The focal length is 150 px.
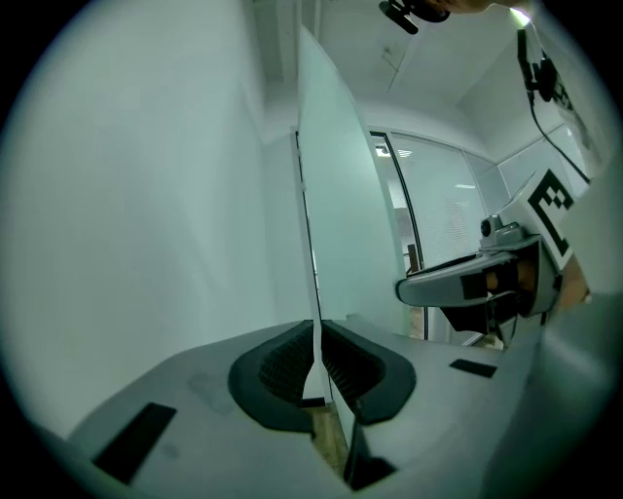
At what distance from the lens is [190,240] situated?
0.266 m

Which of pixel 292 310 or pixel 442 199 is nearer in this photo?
pixel 292 310

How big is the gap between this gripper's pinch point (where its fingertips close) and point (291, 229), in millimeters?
888

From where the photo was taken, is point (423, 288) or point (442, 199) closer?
point (423, 288)

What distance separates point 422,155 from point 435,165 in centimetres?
17.3

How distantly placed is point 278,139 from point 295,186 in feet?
1.584

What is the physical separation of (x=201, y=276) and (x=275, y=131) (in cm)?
131.6

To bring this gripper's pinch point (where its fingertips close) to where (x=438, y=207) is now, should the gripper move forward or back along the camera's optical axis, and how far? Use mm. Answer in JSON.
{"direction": "forward", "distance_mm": 981}

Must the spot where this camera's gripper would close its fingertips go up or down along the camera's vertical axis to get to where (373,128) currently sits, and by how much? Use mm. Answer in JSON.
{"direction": "up", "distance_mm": 1198}

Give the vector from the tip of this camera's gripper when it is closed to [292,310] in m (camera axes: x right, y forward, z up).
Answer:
(-0.149, 0.796, -0.353)

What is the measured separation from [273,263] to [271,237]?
17.4 cm

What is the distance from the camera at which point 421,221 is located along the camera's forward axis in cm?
105.7

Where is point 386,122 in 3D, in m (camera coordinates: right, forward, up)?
(0.750, 1.156, 1.299)

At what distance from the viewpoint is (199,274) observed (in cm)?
28.2

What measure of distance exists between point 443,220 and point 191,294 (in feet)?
5.550

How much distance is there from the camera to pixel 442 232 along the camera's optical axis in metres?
1.065

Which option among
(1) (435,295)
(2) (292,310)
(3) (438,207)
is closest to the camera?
(1) (435,295)

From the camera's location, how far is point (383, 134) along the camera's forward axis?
1150mm

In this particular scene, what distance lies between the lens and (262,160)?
99.0 centimetres

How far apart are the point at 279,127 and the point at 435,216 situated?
5.190 feet

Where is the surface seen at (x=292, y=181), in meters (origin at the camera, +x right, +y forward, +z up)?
(-0.157, 1.005, 0.477)

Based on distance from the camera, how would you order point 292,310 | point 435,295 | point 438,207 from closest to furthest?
point 435,295 < point 292,310 < point 438,207

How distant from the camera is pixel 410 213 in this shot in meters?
1.075

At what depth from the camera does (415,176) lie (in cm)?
110.6

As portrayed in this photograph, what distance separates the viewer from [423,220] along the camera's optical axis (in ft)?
3.478

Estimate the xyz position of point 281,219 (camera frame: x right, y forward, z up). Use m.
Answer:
(-0.219, 0.967, 0.188)

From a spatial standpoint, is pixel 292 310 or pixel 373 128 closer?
pixel 292 310
